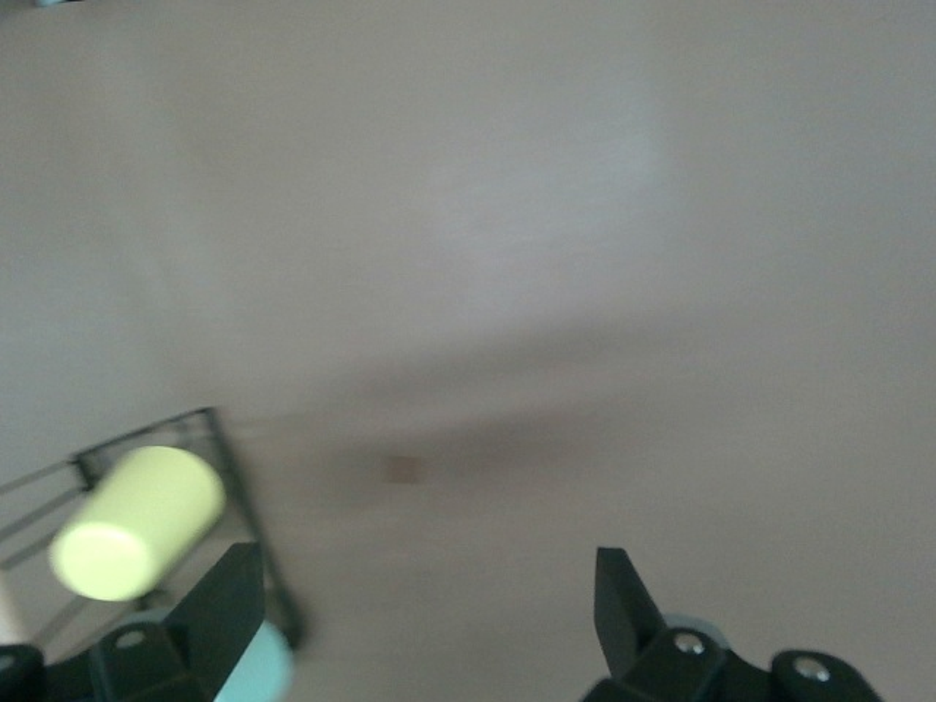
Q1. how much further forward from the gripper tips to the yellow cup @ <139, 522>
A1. 0.171 meters

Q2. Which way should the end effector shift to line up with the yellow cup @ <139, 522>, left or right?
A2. Left

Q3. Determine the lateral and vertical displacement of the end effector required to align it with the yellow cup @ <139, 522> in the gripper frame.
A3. 0.189 meters to the left / 0.063 meters down

